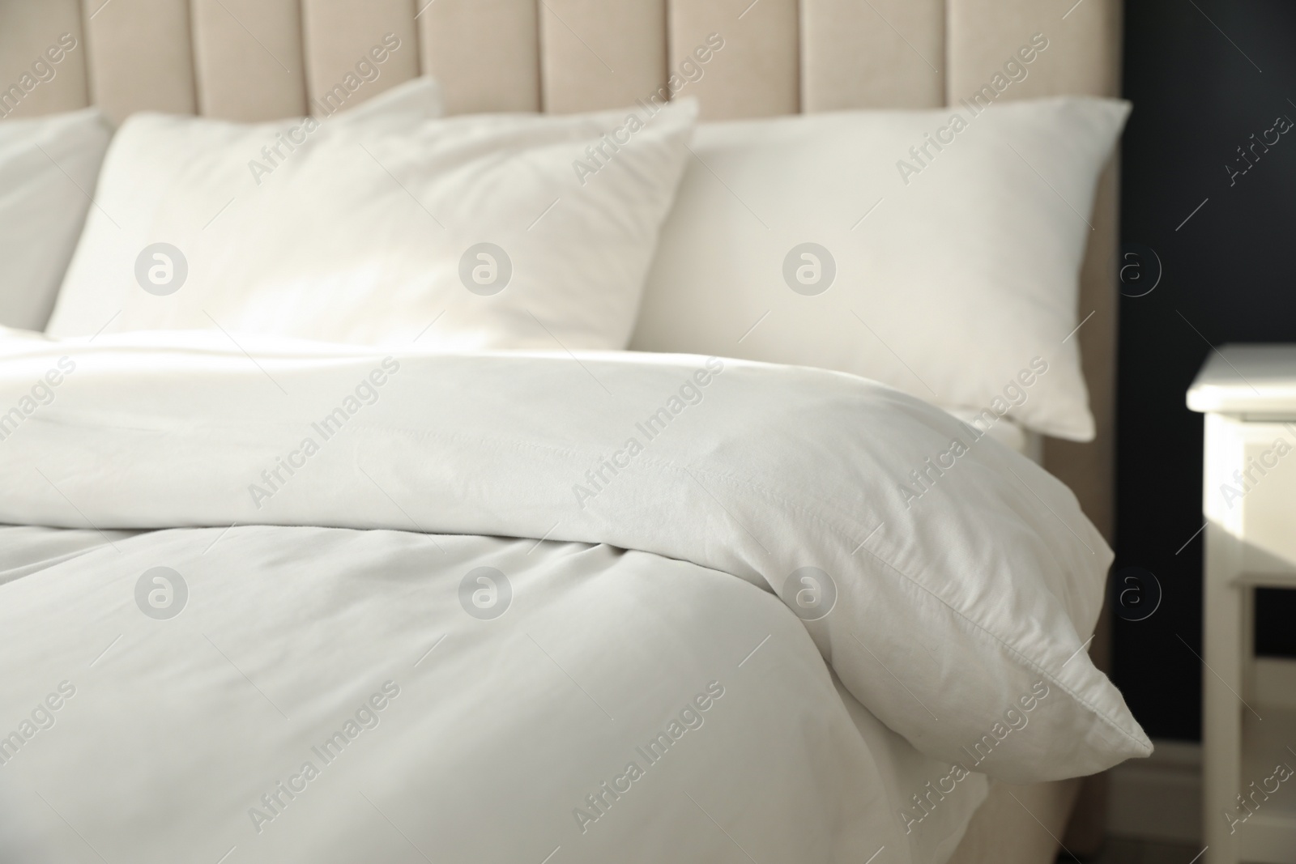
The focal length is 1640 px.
(1) What distance separates the white pillow at <381, 232> from the camera?
Solution: 1.8 m
(2) Determine the length of the white pillow at <381, 232>.
Solution: 0.6 m
